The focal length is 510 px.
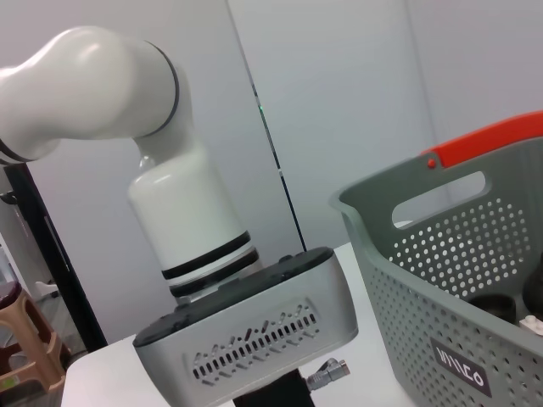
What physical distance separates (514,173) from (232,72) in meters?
0.480

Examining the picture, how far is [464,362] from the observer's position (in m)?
0.323

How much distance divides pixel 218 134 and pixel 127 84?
57.8 cm

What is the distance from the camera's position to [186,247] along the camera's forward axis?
30.3 cm

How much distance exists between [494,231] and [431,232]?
74mm

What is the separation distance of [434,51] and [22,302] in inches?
73.75

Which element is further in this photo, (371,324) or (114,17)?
(114,17)

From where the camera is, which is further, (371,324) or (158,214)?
(371,324)

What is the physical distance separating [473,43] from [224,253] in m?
0.551

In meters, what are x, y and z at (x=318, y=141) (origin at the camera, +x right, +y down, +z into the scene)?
(0.073, -0.114, 0.885)

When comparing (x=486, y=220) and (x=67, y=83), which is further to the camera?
(x=486, y=220)

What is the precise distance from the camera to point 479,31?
2.220 feet

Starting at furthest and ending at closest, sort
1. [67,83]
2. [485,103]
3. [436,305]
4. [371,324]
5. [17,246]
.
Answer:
[17,246]
[485,103]
[371,324]
[436,305]
[67,83]

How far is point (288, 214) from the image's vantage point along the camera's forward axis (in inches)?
35.85

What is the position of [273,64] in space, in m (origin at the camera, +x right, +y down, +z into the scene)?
(-0.005, -0.233, 0.845)

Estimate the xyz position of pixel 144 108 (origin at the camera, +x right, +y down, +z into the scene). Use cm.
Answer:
(-7.6, -5.7, 29.7)

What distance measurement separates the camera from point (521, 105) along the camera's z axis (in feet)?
2.133

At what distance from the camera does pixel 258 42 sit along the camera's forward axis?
2.732 ft

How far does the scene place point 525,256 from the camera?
54.5cm

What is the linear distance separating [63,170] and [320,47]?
0.455 metres

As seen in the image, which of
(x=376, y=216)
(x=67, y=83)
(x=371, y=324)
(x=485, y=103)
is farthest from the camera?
(x=485, y=103)

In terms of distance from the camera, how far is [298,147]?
2.899 feet

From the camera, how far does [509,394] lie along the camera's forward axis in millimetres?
292
